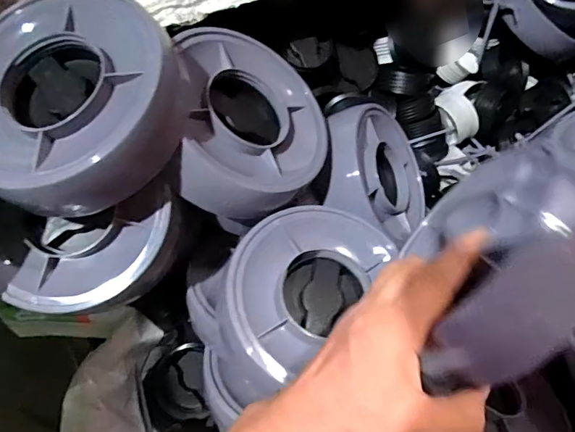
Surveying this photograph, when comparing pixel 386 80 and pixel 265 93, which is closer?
pixel 265 93

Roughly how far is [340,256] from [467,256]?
0.14m

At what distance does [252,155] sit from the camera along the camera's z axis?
0.34 m

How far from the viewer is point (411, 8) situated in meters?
0.55

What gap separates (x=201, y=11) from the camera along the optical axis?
0.41 m

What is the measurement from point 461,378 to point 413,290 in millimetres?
52

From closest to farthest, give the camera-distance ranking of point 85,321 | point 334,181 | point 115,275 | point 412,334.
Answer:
point 412,334, point 115,275, point 334,181, point 85,321

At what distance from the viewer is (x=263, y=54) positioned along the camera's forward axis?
38.4cm

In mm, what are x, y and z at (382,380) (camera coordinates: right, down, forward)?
(47, 81, 216)

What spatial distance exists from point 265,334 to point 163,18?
0.29 metres

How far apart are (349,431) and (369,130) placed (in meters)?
0.29

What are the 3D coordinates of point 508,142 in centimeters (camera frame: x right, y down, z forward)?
(29.7, -9.9, 59.0)

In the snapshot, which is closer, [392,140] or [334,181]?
[334,181]

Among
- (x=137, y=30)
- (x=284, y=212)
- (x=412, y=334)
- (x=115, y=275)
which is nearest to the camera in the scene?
(x=412, y=334)

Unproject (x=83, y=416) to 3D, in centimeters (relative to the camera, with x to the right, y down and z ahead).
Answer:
(-19.2, 18.9, 41.5)

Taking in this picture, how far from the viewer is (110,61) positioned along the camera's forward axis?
0.951ft

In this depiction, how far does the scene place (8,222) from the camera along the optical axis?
12.33 inches

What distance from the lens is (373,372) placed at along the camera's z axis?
0.712 ft

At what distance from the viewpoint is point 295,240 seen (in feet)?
1.17

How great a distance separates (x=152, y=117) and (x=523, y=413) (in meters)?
0.37

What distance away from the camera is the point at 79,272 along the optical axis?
32.0 cm

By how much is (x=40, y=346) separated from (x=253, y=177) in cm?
55.5

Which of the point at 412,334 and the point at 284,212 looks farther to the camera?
the point at 284,212
